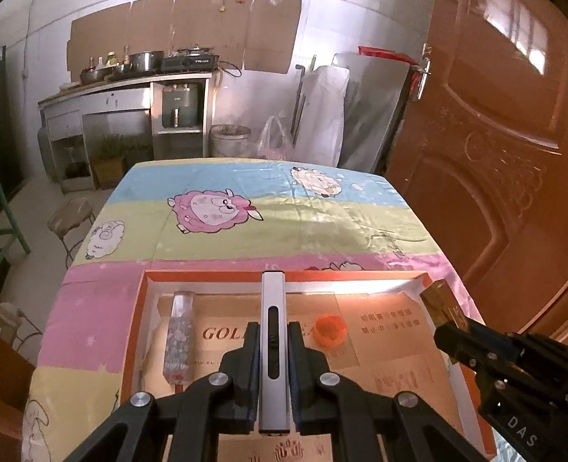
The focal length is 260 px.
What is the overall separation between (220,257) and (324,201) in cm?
20.1

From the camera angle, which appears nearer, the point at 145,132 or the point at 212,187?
the point at 212,187

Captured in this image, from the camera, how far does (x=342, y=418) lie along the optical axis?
50mm

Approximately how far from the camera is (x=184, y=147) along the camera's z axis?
149.2 cm

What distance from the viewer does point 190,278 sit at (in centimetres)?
21.1

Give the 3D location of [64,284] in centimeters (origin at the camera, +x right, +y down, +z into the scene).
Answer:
(-24.2, 4.9, 19.9)

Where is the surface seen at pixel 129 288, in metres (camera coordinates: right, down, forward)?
(-0.155, 0.054, 0.217)

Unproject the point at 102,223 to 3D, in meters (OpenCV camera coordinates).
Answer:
(-0.248, -0.018, 0.286)

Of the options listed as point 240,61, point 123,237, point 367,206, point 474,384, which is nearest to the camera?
point 474,384

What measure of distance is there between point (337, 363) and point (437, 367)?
114 millimetres

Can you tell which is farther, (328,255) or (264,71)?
(264,71)

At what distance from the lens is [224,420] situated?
5.4 cm

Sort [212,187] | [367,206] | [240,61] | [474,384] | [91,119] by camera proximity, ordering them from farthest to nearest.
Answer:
[240,61]
[91,119]
[367,206]
[212,187]
[474,384]

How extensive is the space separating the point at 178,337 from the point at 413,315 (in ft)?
0.774

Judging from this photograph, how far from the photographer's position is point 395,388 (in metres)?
0.176

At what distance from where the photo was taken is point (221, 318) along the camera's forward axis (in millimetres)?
209

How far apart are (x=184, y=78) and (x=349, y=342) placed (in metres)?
1.467

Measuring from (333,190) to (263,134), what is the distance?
83.8 centimetres

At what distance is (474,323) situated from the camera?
133mm

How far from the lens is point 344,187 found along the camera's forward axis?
45.9 cm

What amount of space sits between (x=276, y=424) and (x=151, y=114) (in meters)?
1.619

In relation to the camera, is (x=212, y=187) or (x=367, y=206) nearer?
(x=212, y=187)

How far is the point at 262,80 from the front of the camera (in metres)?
1.648
